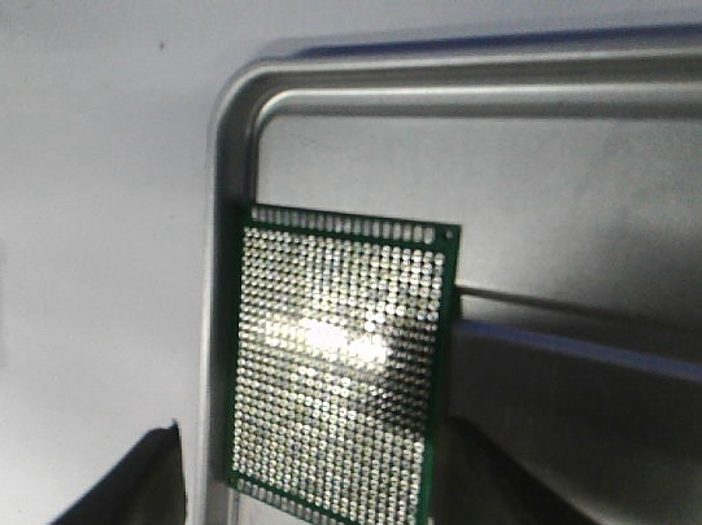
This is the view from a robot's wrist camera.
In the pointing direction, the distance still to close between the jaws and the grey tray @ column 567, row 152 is 2.4 cm.
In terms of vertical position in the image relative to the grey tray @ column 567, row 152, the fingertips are further down.
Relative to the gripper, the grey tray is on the right.
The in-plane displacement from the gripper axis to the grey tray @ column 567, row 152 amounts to 4.8 cm to the right and 5.4 cm up.
